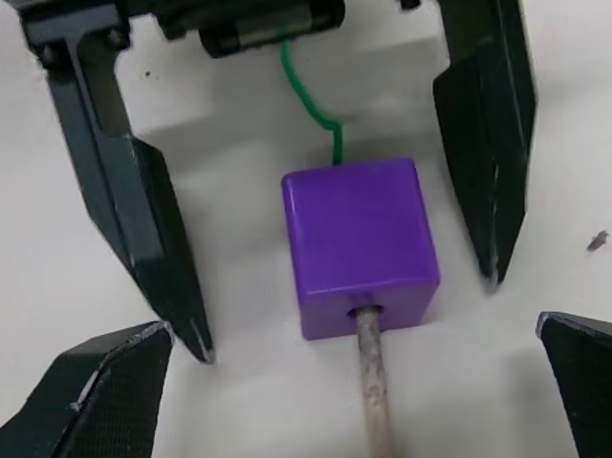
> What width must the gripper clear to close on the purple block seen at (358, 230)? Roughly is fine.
3 cm
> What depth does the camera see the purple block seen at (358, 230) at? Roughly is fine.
11 cm
